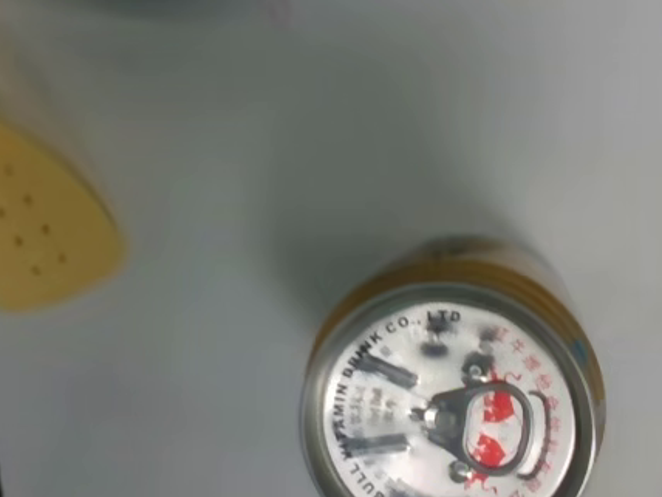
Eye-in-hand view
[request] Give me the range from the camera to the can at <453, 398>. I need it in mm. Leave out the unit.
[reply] 189
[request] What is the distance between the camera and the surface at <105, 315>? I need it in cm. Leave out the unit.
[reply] 28
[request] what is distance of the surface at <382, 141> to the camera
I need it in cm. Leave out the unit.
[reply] 27
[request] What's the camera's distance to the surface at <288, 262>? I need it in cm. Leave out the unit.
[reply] 27
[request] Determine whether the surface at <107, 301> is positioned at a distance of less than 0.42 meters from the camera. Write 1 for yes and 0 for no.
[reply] 1
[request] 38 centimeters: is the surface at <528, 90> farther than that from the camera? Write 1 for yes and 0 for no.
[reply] 0
